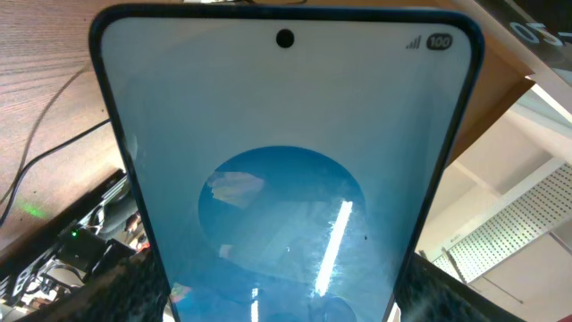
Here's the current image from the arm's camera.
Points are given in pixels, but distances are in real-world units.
The segment joining the spot at (307, 239) and the spot at (450, 259) has a length of 3544 mm.
The distance from the spot at (548, 224) to the spot at (168, 239) is 3353 mm.
Depth-wise, of the spot at (176, 241) and the spot at (526, 290), the nearer is the spot at (176, 241).
